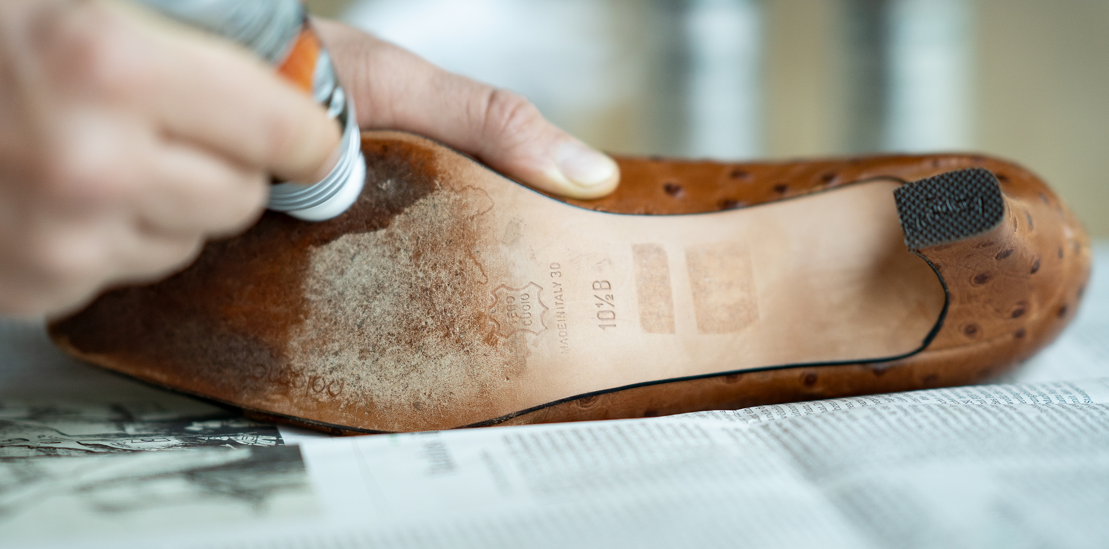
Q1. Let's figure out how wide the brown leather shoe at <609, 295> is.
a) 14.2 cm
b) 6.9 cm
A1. b) 6.9 cm

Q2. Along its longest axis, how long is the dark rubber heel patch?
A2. 2.5 cm.

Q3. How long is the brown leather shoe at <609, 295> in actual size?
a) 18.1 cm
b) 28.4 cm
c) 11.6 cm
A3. b) 28.4 cm

